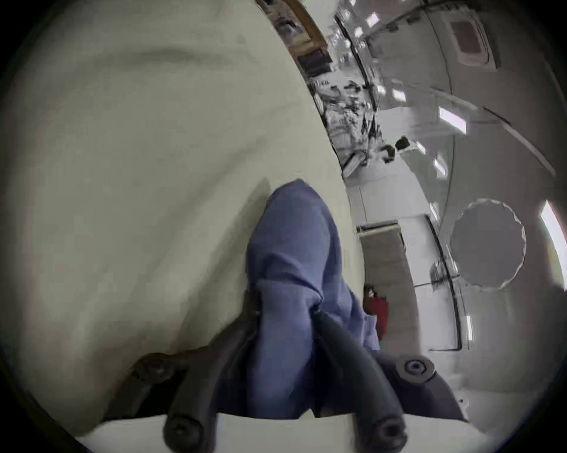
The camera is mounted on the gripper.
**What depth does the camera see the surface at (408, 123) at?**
Roughly 388.9 centimeters.

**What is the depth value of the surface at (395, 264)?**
Roughly 100.7 centimeters.

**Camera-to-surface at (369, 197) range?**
Roughly 296.1 centimeters.

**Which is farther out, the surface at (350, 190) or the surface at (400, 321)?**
The surface at (350, 190).

